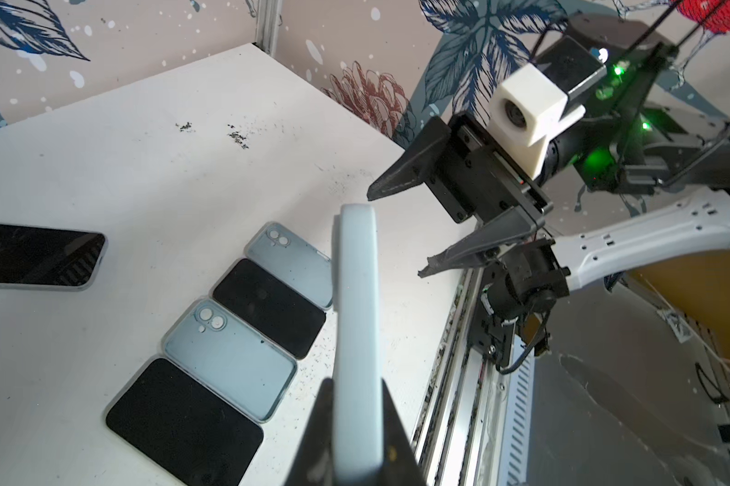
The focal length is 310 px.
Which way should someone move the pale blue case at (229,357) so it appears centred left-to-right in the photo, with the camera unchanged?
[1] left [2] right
[2]
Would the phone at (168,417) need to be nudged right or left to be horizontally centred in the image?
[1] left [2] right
[2]
